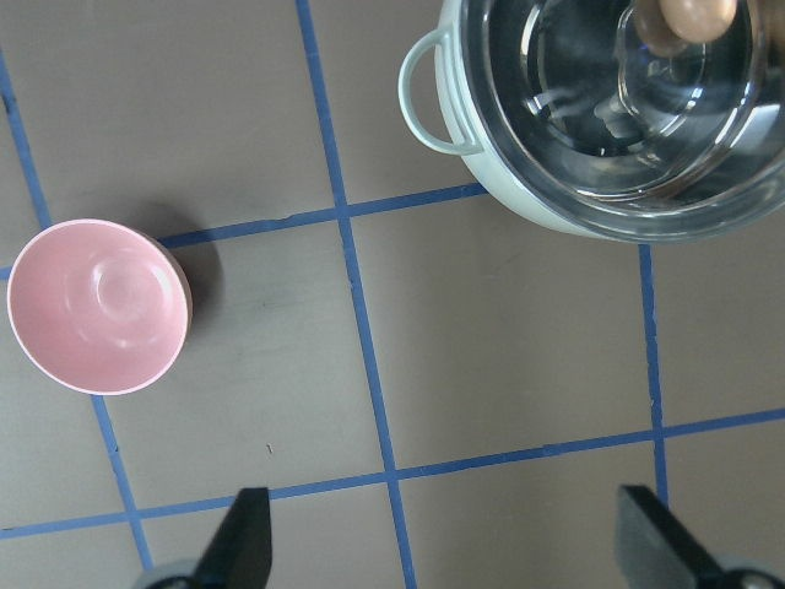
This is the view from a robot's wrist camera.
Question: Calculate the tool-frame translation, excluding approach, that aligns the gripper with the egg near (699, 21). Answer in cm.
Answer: Move 18.6cm right and 21.4cm up.

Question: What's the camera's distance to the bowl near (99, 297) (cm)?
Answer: 46.6cm.

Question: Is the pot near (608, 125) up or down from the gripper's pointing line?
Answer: Move the gripper up.

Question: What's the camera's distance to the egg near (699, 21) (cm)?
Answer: 36.9cm.

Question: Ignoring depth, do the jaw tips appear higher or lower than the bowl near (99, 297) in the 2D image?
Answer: In the 2D image, the jaw tips appear lower than the bowl near (99, 297).

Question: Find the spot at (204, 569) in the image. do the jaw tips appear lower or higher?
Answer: The jaw tips are higher in the image.

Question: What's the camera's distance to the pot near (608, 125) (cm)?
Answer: 40.3cm.

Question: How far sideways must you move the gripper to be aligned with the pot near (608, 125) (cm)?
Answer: Should be 13.9cm right.

